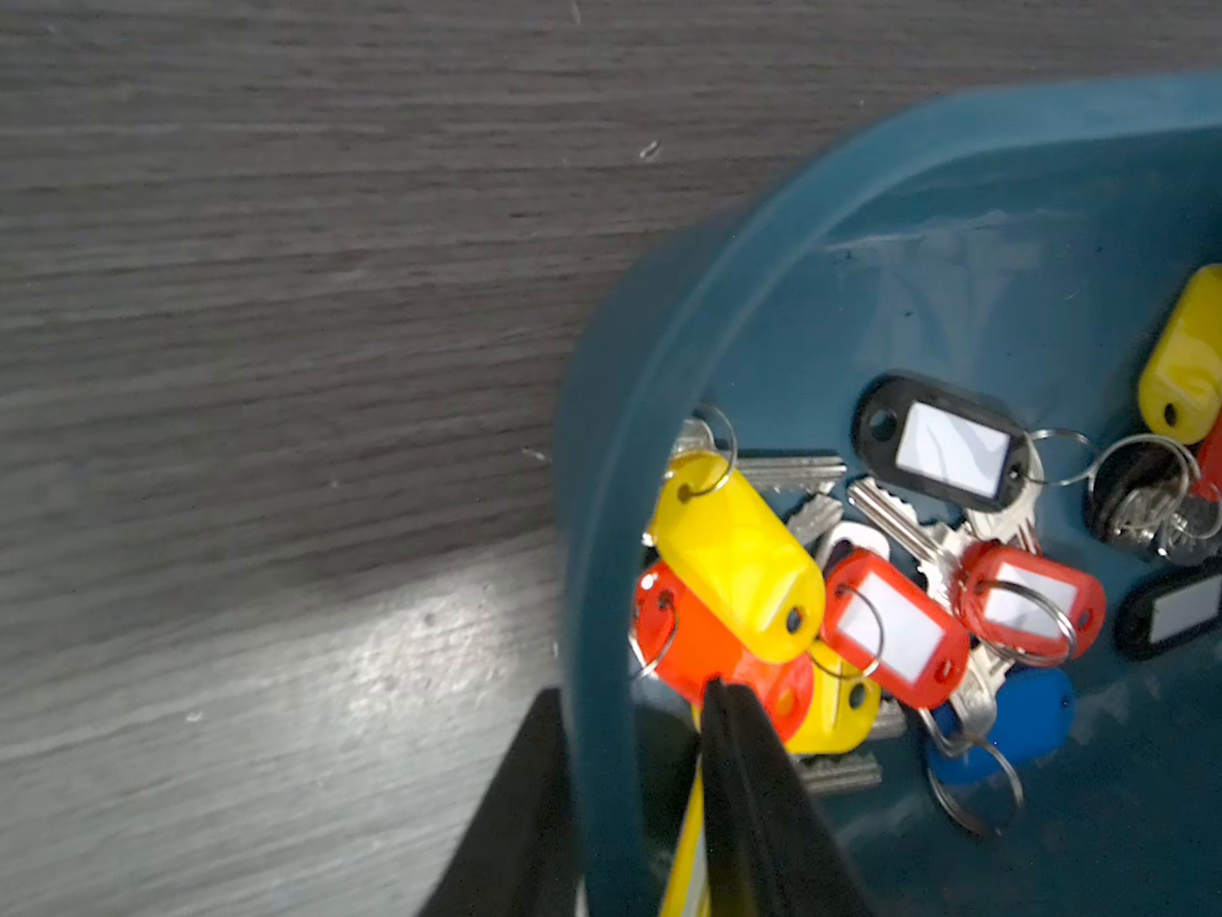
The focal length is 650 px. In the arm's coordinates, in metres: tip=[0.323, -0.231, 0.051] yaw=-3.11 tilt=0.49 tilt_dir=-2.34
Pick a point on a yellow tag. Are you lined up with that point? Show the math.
Yellow tag: at (730, 551)
Where the gripper would land: (563, 617)
Gap right in the picture: about 0.023 m
Gap up in the picture: about 0.018 m
Picture right, in the arm's axes = (cos(yaw), sin(yaw)) = (cos(-3.11), sin(-3.11)) = (-1.000, -0.032)
Picture up, in the arm's axes = (-sin(yaw), cos(yaw)) = (0.032, -1.000)
Move = gap right * picture right + gap up * picture up = 0.023 * (-1.000, -0.032) + 0.018 * (0.032, -1.000) = (-0.022, -0.019) m
Goal = tip + move = (0.323, -0.231) + (-0.022, -0.019) = (0.301, -0.250) m
Distance to move = sqrt((-0.022)^2 + (-0.019)^2) = 0.029 m
Lined up (within 0.02 m)? 0.029 >= 0.02, so no
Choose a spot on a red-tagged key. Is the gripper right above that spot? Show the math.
Red-tagged key: at (885, 624)
Where the gripper would land: (563, 617)
Gap right in the picture: about 0.062 m
Gap up in the picture: about -0.004 m
Picture right, in the arm's axes = (cos(yaw), sin(yaw)) = (cos(-3.11), sin(-3.11)) = (-1.000, -0.032)
Picture up, in the arm's axes = (-sin(yaw), cos(yaw)) = (0.032, -1.000)
Move = gap right * picture right + gap up * picture up = 0.062 * (-1.000, -0.032) + (-0.004) * (0.032, -1.000) = (-0.062, 0.002) m
Goal = tip + move = (0.323, -0.231) + (-0.062, 0.002) = (0.261, -0.229) m
Distance to move = sqrt((-0.062)^2 + 0.002^2) = 0.062 m
Lined up (within 0.02 m)? 0.062 >= 0.02, so no
